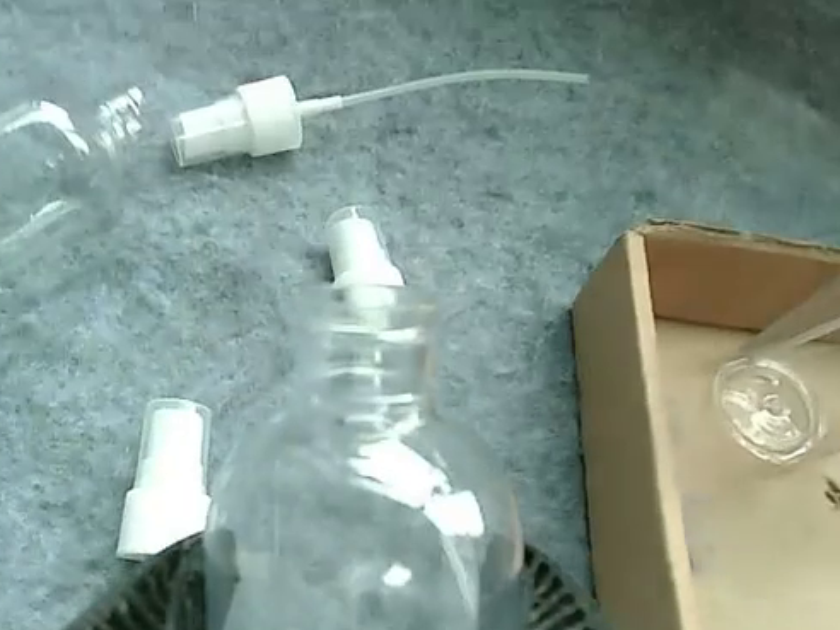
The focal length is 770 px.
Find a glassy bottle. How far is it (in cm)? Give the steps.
Pixel: (364, 540)
Edges: (207, 552), (521, 552)
Apparent size = 521 − 207 = 314 px
Physical size ≈ 4.7 cm
Depth = focal length × physical size ÷ apparent size = 770 × 4.7 ÷ 314 = 11.5 cm
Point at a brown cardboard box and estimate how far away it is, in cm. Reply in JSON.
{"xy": [721, 548], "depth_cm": 22.7}
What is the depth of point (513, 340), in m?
0.249
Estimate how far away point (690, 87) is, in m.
0.307
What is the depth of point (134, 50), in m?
0.274
